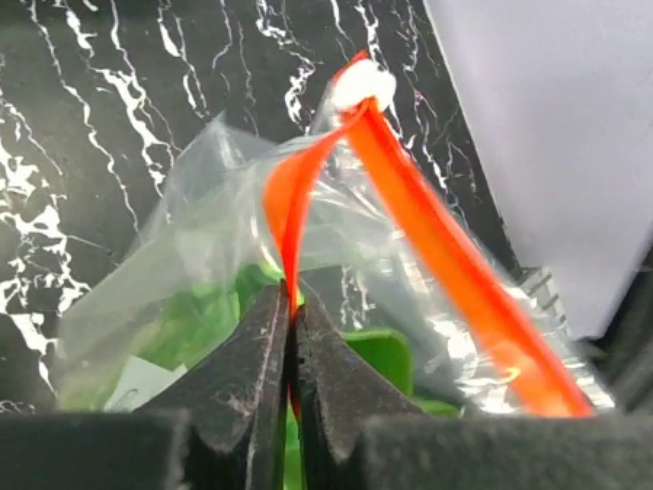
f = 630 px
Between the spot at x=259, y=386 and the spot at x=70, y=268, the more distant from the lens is the spot at x=70, y=268.
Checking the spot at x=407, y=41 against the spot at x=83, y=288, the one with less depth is the spot at x=83, y=288.
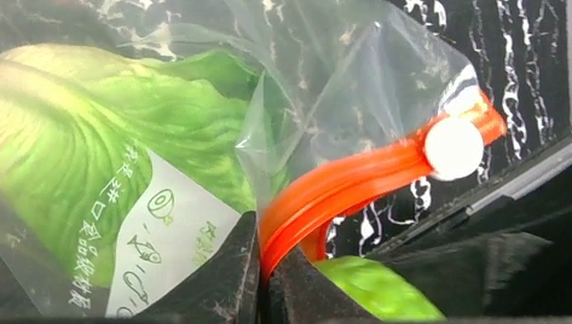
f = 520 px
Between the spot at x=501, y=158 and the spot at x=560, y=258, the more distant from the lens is the spot at x=501, y=158.
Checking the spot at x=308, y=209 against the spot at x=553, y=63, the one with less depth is the spot at x=308, y=209.
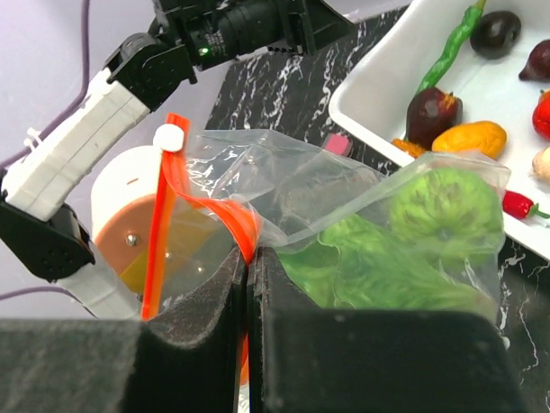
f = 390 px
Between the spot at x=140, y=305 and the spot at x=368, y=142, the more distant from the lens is the spot at x=140, y=305.
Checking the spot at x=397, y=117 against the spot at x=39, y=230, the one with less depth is the spot at x=39, y=230.
